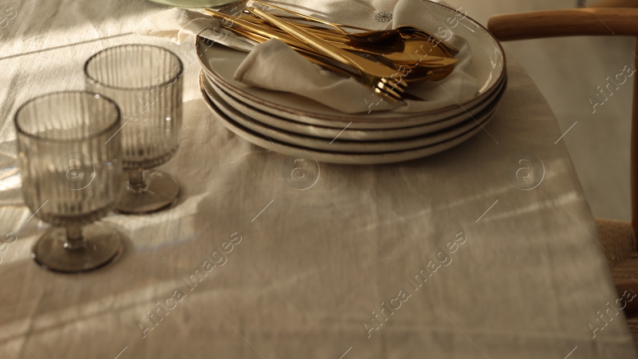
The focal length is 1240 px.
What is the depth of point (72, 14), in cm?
127.2
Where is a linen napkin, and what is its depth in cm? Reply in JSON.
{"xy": [331, 9], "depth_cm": 117.9}
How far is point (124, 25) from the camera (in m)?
1.247
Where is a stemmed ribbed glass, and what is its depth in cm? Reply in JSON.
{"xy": [71, 176], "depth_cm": 88.7}
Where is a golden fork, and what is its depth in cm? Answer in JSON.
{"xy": [351, 59], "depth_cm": 105.4}
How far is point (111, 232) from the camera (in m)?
0.958
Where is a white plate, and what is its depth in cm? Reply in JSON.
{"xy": [330, 117], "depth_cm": 98.6}
